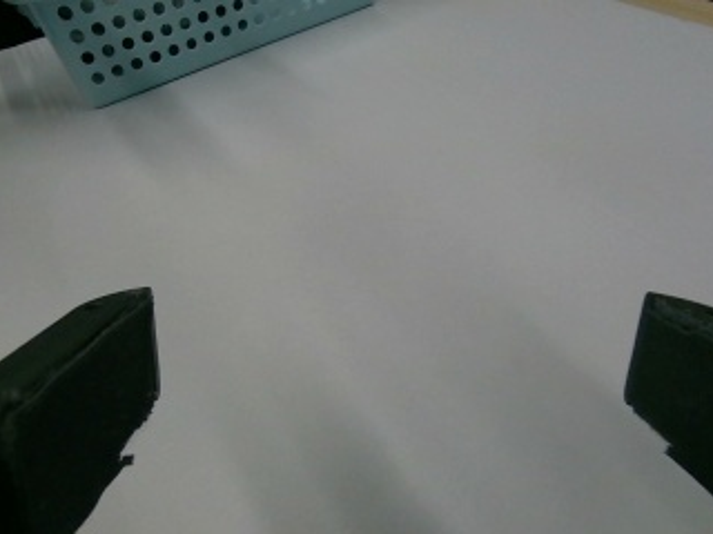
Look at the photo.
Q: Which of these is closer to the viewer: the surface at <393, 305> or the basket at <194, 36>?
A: the surface at <393, 305>
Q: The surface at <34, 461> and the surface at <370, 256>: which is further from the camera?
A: the surface at <370, 256>
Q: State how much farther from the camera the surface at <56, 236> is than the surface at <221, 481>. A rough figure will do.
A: approximately 10 cm
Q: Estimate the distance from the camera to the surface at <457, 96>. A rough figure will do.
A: approximately 32 cm
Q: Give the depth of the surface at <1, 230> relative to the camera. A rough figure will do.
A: approximately 28 cm
